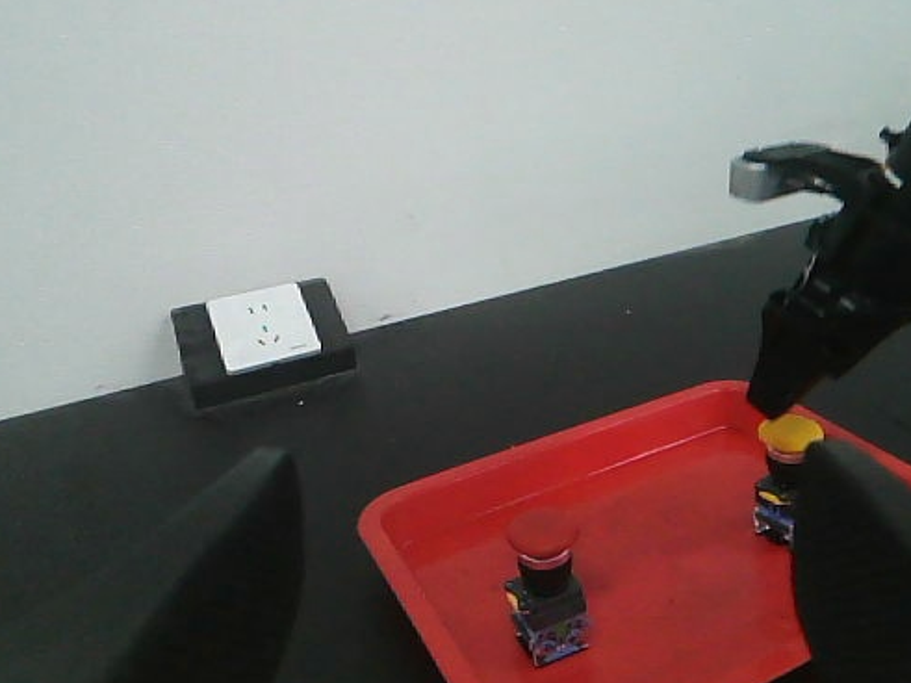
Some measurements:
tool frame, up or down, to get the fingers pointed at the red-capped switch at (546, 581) down
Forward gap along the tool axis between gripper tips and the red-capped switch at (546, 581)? 28.8 cm
